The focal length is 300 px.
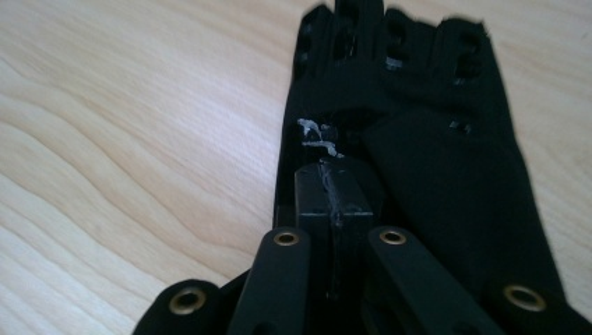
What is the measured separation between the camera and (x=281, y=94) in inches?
5.83

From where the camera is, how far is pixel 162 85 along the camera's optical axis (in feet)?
0.49

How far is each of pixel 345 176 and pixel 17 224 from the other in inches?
5.13

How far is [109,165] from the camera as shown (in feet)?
0.43

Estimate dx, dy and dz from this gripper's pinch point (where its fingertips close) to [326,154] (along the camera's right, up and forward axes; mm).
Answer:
(2, 11, 0)

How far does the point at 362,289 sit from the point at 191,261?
0.223 feet

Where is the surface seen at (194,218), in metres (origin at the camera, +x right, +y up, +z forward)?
(-0.040, -0.020, 0.121)

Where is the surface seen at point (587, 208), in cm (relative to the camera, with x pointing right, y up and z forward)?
(12.0, -1.7, 12.5)

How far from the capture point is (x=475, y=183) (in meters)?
0.11

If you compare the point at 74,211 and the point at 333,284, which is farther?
the point at 74,211

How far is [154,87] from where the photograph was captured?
0.15m

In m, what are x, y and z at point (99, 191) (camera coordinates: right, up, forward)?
(-0.082, -0.010, 0.126)

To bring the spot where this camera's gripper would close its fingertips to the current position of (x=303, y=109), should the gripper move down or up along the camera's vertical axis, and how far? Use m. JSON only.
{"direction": "up", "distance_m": 0.029}

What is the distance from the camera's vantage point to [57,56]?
0.16 meters

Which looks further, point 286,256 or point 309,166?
point 309,166

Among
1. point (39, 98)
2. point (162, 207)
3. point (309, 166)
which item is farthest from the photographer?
point (39, 98)

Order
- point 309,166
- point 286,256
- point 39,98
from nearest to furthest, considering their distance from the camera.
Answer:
point 286,256, point 309,166, point 39,98

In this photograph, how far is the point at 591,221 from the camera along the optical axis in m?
0.12

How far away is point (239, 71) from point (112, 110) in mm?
64

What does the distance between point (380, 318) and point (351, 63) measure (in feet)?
0.36

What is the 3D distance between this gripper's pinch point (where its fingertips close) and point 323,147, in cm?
1.4

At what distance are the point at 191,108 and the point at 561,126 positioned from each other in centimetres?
17.6

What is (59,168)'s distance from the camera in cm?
13.1

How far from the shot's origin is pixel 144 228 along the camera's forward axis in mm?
119

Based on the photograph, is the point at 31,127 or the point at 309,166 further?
the point at 31,127

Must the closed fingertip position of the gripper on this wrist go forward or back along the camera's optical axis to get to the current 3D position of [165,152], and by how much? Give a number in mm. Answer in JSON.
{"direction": "forward", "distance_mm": 22}

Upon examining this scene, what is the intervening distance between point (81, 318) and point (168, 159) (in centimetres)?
6.5
